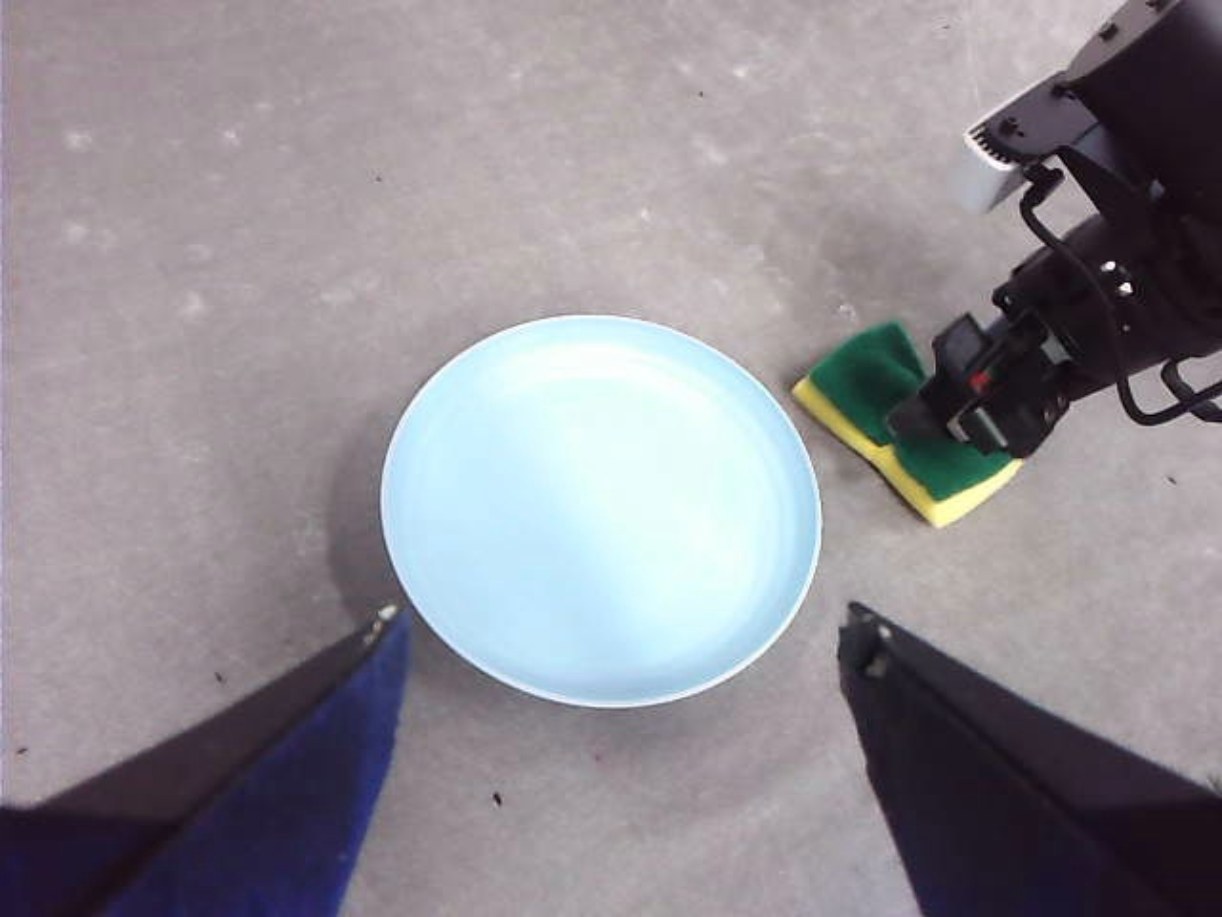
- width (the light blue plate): 20.2 centimetres
